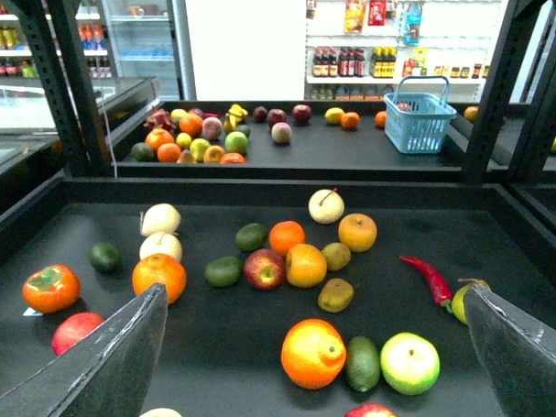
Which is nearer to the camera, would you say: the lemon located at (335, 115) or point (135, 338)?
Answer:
point (135, 338)
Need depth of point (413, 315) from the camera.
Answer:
about 65.0 centimeters
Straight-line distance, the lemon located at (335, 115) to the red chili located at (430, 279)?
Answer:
about 108.2 centimeters
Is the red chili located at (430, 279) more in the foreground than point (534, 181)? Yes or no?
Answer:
yes
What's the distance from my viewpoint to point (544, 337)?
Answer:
about 7.4 centimeters
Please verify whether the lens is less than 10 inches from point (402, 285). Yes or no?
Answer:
no
